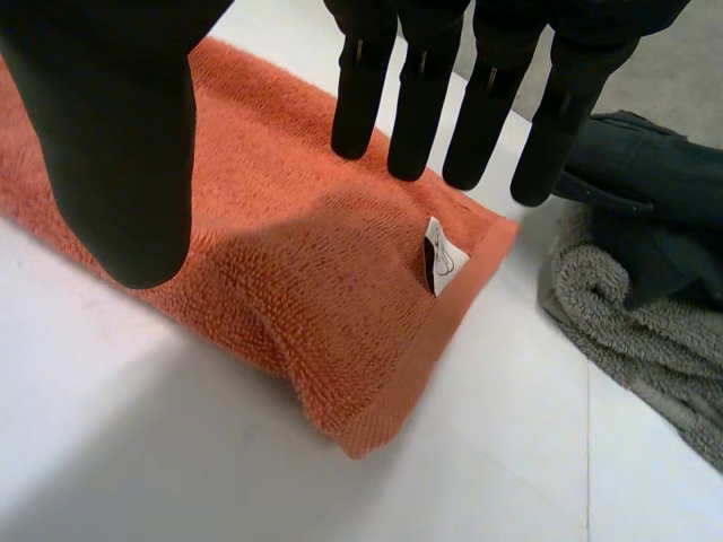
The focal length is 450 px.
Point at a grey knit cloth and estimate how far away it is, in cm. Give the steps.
Position in the image: (661, 349)
Opposite edges: (612, 377), (677, 302)
Apparent span = √((677 - 612)² + (377 - 302)²) = 99 px
Actual span ≈ 5.7 cm
Depth = focal length · actual span / apparent span = 450 · 5.7 / 99 = 25.9 cm
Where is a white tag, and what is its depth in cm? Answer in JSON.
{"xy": [445, 259], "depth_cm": 24.9}
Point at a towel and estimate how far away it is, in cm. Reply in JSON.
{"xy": [359, 311], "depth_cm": 20.3}
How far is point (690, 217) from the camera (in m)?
0.21
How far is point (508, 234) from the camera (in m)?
0.28
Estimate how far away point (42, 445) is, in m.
0.14
